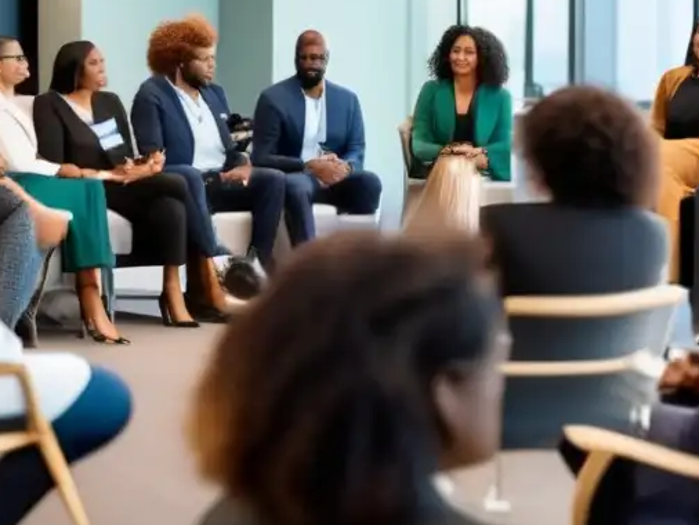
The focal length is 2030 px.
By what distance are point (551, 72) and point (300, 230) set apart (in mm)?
4383

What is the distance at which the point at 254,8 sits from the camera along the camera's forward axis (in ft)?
47.1

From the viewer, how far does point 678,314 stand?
32.6 feet

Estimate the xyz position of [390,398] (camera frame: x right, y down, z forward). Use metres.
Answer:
(0.03, 0.11, 1.61)

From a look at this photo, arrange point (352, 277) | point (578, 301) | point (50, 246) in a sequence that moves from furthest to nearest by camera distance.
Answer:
1. point (50, 246)
2. point (578, 301)
3. point (352, 277)

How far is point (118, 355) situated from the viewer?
8.84m

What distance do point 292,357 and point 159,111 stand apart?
8.46m

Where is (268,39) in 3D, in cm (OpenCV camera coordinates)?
(-56, -156, 1422)

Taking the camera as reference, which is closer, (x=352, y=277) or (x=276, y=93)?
(x=352, y=277)

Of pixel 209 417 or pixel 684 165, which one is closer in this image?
pixel 209 417

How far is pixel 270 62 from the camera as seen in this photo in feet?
46.8

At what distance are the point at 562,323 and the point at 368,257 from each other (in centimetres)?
322

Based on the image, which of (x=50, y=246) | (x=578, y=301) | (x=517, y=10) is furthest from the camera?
(x=517, y=10)

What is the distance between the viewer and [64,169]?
9441mm

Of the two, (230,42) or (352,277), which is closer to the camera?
(352,277)

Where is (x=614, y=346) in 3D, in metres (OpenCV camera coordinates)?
(0.65, 0.20, 4.95)

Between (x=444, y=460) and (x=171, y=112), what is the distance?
8446 mm

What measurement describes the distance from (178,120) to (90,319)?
1.26m

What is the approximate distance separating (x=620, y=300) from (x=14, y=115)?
510cm

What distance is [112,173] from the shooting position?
31.6 ft

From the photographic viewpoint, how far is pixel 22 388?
451 cm

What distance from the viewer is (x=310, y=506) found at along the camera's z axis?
5.39 feet

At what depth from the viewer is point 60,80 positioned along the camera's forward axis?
31.7ft
